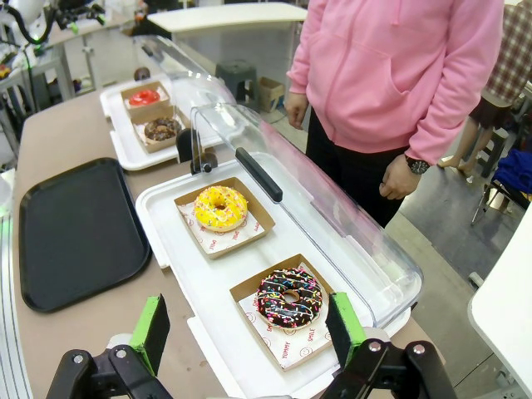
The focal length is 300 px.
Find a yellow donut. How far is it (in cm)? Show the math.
Position in the image: (220, 207)
Endpoints: (194, 209), (247, 209)
Apparent span = 247 - 194 = 53 px
Physical span: about 9.2 cm
Distance from the camera = focal length * physical span / apparent span = 300 * 9.2 / 53 = 52.1 cm
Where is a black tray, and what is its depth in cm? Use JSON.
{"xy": [84, 244], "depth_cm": 48.1}
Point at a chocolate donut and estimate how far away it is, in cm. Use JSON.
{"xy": [161, 129], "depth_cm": 69.0}
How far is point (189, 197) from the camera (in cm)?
54.7
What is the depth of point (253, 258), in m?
0.487
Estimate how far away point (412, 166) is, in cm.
59.0
